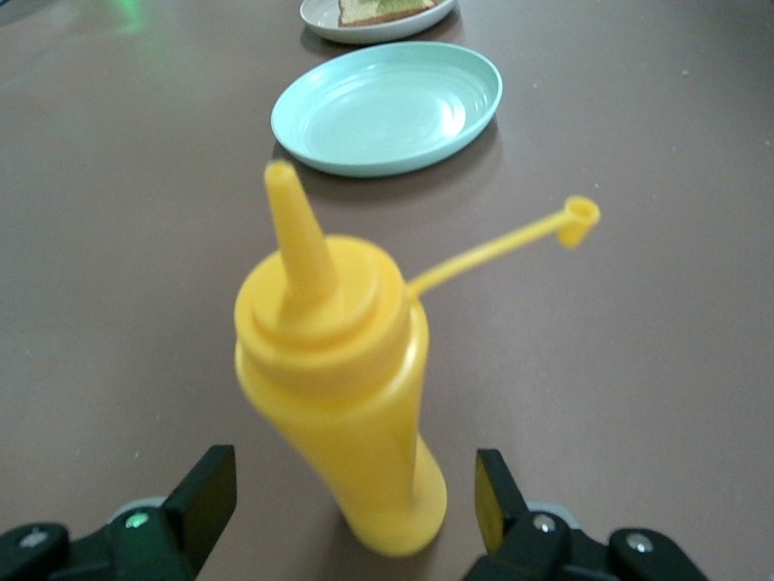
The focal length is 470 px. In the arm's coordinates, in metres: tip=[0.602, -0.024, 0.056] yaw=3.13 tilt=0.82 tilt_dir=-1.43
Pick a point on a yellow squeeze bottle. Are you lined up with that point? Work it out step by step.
Yellow squeeze bottle: at (334, 335)
Going straight down, the gripper lands at: (359, 462)
Offset right in the picture ~ 0.015 m (measured in the arm's xy plane; from this camera angle, the point appears left of the landing spot)
Offset up in the picture ~ -0.008 m (measured in the arm's xy plane; from this camera angle, the point appears above the landing spot)
Picture right, in the arm's axes = (cos(yaw), sin(yaw)) = (cos(3.13), sin(3.13)) = (-1.000, 0.012)
Picture up, in the arm's axes = (-sin(yaw), cos(yaw)) = (-0.012, -1.000)
Move = offset right * picture right + offset up * picture up = 0.015 * (-1.000, 0.012) + (-0.008) * (-0.012, -1.000) = (-0.015, 0.008) m
New position = tip + move = (0.602, -0.024) + (-0.015, 0.008) = (0.587, -0.016) m
Distance to move = sqrt((-0.015)**2 + 0.008**2) = 0.017 m
Lined up (within 0.02 m)? 0.017 < 0.02, so yes
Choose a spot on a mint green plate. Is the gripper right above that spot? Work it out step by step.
Mint green plate: at (388, 109)
Going straight down, the gripper lands at: (359, 462)
Offset right in the picture ~ 0.006 m
Offset up in the picture ~ 0.339 m
Picture right, in the arm's axes = (cos(yaw), sin(yaw)) = (cos(3.13), sin(3.13)) = (-1.000, 0.012)
Picture up, in the arm's axes = (-sin(yaw), cos(yaw)) = (-0.012, -1.000)
Move = offset right * picture right + offset up * picture up = 0.006 * (-1.000, 0.012) + 0.339 * (-0.012, -1.000) = (-0.010, -0.339) m
New position = tip + move = (0.602, -0.024) + (-0.010, -0.339) = (0.592, -0.363) m
Distance to move = sqrt((-0.010)**2 + (-0.339)**2) = 0.339 m
Lined up (within 0.02 m)? 0.339 >= 0.02, so no
